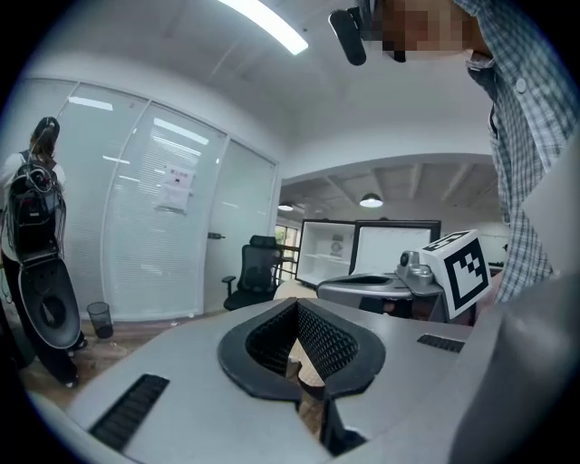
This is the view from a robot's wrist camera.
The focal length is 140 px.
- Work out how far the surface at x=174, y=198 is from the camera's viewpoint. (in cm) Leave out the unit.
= 117.7
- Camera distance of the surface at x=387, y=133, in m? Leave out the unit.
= 1.261
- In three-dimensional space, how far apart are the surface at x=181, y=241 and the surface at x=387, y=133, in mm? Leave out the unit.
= 2710
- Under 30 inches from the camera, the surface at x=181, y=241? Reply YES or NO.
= NO.
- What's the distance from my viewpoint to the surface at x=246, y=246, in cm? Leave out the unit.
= 171.3
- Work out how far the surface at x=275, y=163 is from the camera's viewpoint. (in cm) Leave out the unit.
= 221.4
